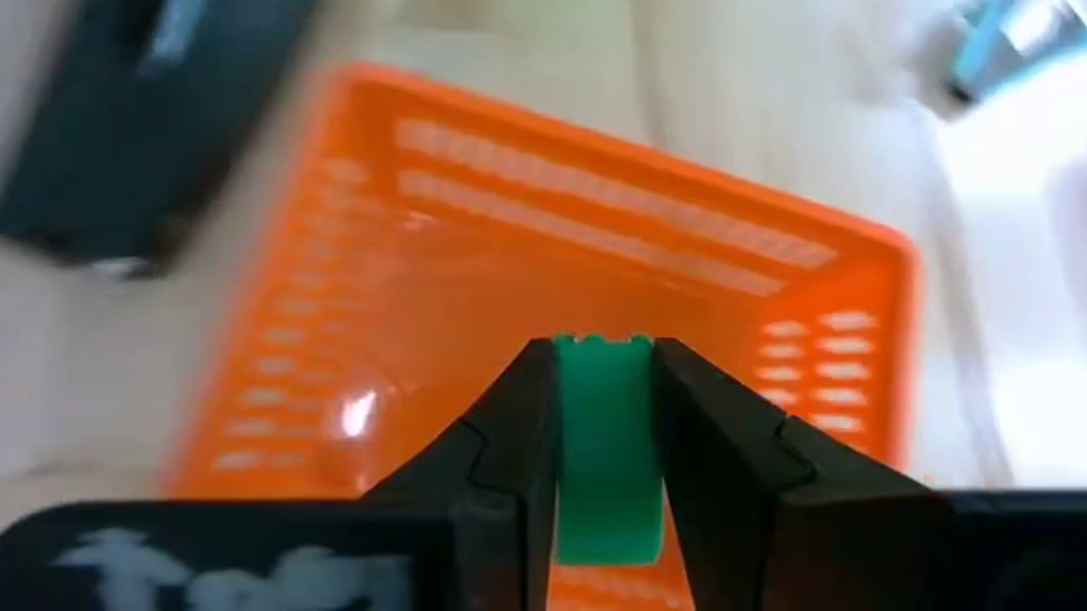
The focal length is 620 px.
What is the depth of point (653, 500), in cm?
9.8
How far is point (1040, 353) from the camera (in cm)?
22.1
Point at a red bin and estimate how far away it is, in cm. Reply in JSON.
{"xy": [521, 255], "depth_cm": 19.2}
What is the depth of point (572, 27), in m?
0.218
